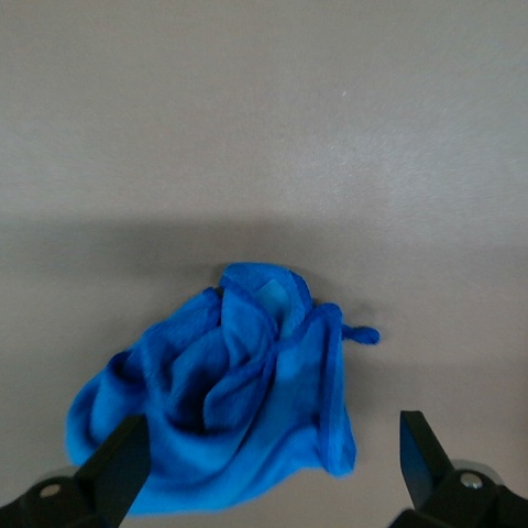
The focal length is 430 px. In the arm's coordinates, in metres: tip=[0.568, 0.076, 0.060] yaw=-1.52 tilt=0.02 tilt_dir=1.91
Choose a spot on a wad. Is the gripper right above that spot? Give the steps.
Wad: at (224, 408)
Going straight down, the gripper lands at: (277, 406)
Gap right in the picture ≈ -0.021 m
Gap up in the picture ≈ 0.000 m
Picture right, in the arm's axes = (cos(yaw), sin(yaw)) = (cos(-1.52), sin(-1.52)) = (0.051, -0.999)
Picture up, in the arm's axes = (-sin(yaw), cos(yaw)) = (0.999, 0.051)
Move = gap right · picture right + gap up · picture up = -0.021 · (0.051, -0.999) + 0.000 · (0.999, 0.051) = (-0.001, 0.021) m
New position = tip + move = (0.568, 0.076) + (-0.001, 0.021) = (0.567, 0.097) m
Length of the move = √((-0.001)² + 0.021²) = 0.021 m
Lined up (within 0.02 m)? 0.021 ≥ 0.02, so no
